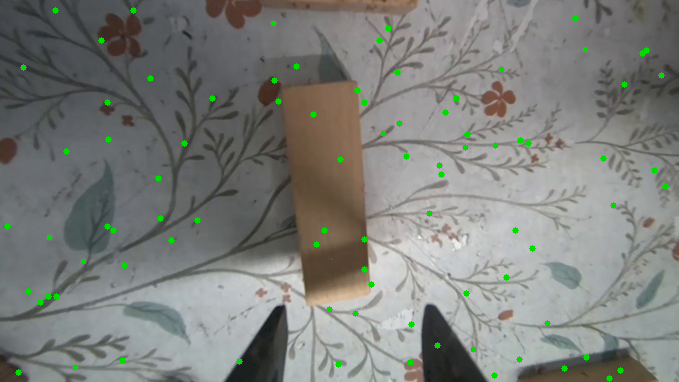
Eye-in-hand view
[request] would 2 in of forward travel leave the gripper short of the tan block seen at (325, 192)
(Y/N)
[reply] N
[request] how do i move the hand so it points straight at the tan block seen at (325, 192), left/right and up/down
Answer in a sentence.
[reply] The gripper is lined up with the tan block seen at (325, 192) once it moves 0.3 in to the left and 1.1 in up.
